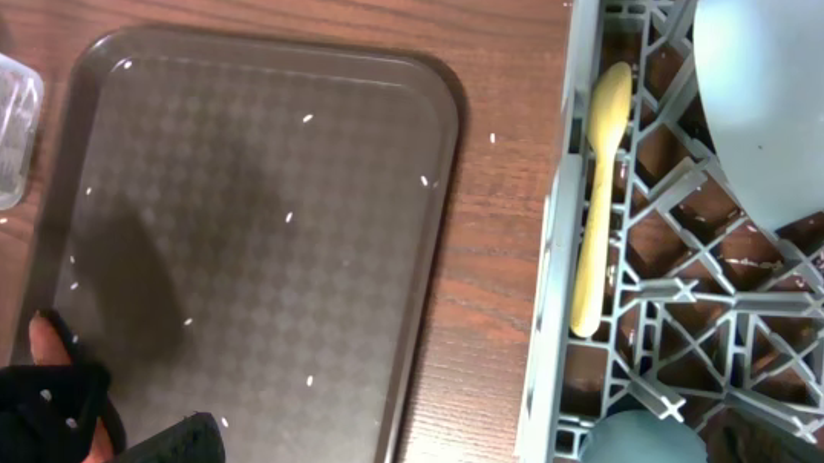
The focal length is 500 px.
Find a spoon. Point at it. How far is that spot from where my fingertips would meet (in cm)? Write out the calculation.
Where the fingertips would meet: pixel (456, 454), depth: about 9.5 cm
Spoon: pixel (613, 88), depth: about 28.0 cm
Ahead = object depth - fingertip depth = 28.0 - 9.5 = 18.5 cm
Right of the fingertips: about 8.8 cm
Down from the fingertips: about -13.9 cm
Straight-line distance = sqrt(ahead^2 + right^2 + down^2) = sqrt(18.5^2 + 8.8^2 + (-13.9)^2) = 24.8 cm
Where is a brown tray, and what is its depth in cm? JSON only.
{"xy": [242, 215], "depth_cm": 35.1}
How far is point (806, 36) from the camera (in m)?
0.183
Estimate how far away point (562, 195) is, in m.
0.219
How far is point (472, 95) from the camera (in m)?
0.332
